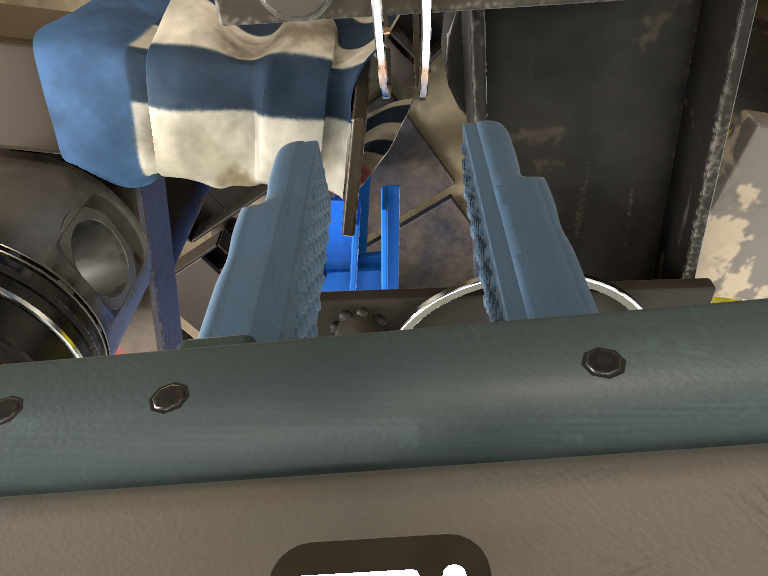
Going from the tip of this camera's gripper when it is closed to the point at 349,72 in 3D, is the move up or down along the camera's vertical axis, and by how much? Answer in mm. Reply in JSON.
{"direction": "up", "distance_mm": 65}

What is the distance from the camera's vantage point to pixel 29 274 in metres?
0.272

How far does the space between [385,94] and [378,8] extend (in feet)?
0.144

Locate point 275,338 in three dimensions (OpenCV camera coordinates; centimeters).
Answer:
(-1.7, 0.8, 10.1)

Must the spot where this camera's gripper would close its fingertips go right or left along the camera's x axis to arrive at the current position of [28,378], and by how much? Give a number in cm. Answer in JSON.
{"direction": "left", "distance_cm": 4.8}

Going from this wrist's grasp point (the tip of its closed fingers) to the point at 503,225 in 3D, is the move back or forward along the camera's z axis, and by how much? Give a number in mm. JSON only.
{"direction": "back", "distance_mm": 44}

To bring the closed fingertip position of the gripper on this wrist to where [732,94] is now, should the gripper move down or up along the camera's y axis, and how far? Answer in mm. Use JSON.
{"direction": "up", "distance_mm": 36}

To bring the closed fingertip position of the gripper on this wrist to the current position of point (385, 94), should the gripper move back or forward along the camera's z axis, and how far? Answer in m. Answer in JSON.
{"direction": "forward", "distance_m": 0.070}

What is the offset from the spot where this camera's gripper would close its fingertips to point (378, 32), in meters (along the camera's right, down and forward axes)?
(-0.004, -0.048, 0.035)

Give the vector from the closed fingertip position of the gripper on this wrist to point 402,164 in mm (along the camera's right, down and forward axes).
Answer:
(22, -135, 687)

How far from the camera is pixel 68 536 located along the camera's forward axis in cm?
6.1

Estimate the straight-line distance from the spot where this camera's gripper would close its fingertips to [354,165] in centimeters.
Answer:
10.4

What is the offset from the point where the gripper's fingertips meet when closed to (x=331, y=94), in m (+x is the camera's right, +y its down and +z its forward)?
(-0.026, -0.056, 0.124)

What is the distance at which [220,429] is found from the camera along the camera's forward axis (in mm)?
70

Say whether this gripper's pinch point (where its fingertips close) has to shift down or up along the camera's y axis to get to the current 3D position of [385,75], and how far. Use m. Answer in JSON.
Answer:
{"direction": "up", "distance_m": 0.041}

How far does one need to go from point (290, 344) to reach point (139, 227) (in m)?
0.302

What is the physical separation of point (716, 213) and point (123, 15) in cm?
29.8

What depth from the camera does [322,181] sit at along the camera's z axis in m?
0.157

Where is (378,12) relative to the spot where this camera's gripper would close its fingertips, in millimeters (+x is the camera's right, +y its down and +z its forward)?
(-4, -52, 29)

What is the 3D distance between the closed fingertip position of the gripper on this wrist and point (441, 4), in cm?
6.7
